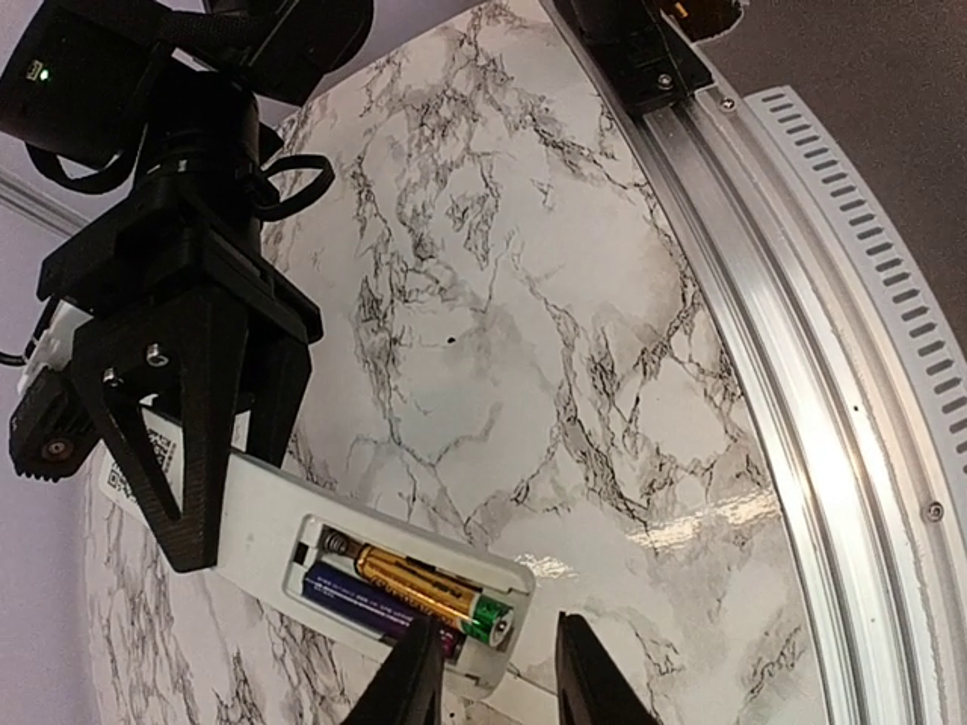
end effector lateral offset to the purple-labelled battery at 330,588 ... 0.043 m left
